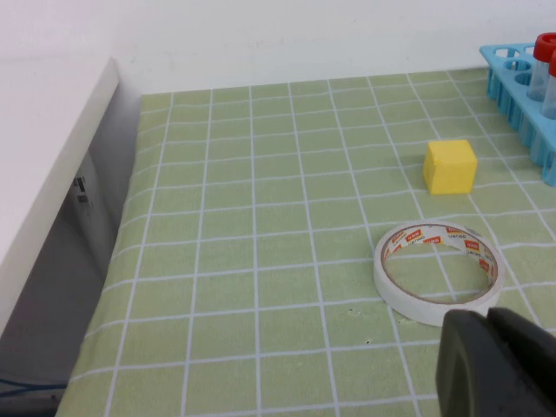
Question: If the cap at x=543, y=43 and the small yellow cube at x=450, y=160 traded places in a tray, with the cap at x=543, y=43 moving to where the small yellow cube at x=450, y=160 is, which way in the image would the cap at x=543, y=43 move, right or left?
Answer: left

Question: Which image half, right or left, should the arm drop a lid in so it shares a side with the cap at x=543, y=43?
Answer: right

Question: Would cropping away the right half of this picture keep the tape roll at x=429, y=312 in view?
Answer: no

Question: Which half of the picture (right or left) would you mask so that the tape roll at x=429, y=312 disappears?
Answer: right

